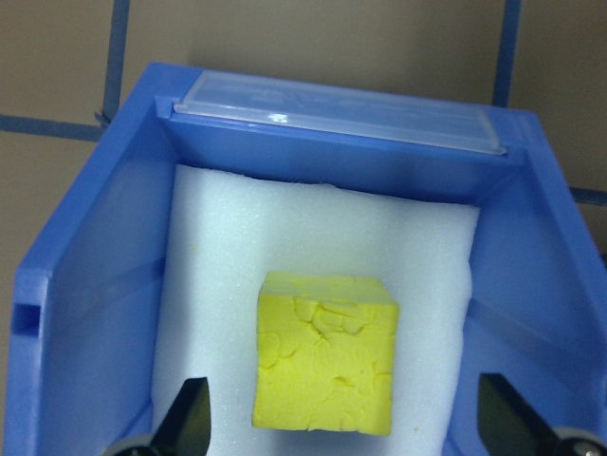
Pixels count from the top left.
Is it the case that the yellow block at column 326, row 351 lies farther from the camera than the blue bin at column 76, row 284? (Y/N)
=> Y.
So how far away from us is the surface at column 206, row 43 in this picture? (in centimetres)
=> 26.8 cm.
Is the surface at column 180, row 92 further away from the camera than the surface at column 441, row 382? (Y/N)
=> N.
